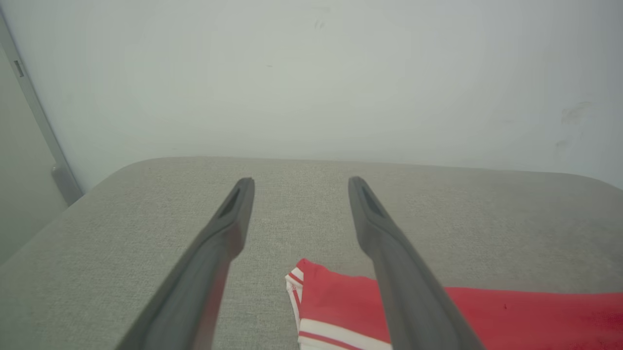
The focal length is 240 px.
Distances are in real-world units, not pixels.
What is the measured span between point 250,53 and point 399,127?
1.364 feet

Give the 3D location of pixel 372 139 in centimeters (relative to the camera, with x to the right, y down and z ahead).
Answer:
(17.0, -7.1, 65.5)

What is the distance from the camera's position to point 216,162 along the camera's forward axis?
48.4 cm

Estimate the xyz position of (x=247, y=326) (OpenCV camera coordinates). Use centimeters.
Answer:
(-5.6, 14.4, 21.0)

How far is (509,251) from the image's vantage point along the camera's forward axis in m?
0.297

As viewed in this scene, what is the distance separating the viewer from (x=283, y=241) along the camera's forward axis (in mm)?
294

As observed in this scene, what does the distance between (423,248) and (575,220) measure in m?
0.291

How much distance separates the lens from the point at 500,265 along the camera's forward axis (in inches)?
10.95

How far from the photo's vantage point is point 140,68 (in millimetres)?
565

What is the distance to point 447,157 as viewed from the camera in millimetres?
689

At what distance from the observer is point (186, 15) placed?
0.511 m

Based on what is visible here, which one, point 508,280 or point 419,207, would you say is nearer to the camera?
point 508,280

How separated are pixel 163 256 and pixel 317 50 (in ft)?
1.628

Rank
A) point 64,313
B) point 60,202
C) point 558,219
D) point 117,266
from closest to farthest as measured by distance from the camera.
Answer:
point 64,313
point 117,266
point 558,219
point 60,202

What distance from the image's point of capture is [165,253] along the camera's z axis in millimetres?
272

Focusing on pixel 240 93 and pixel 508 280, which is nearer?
pixel 508 280

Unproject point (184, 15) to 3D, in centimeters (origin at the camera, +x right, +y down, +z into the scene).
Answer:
(-27.2, -32.6, 51.1)

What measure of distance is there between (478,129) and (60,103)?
1130 mm

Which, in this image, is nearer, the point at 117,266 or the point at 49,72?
the point at 117,266

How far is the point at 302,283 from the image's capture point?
0.245m

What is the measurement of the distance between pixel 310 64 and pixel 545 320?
569mm

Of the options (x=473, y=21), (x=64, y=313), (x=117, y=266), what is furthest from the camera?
(x=473, y=21)

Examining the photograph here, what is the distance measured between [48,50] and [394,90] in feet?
2.791
